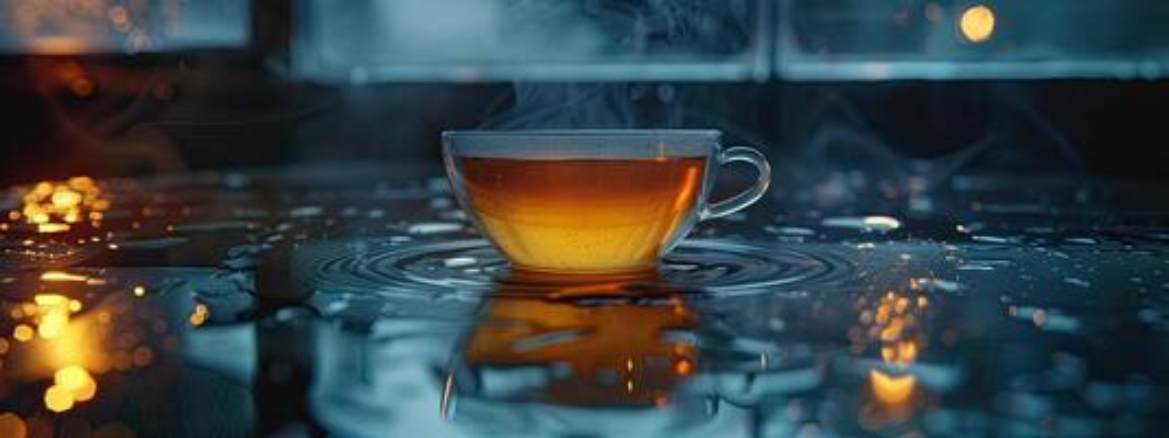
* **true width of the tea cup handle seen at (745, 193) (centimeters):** 2.1
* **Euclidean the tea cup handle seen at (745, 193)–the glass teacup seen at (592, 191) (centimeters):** 8.4
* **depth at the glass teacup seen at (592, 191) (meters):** 0.701
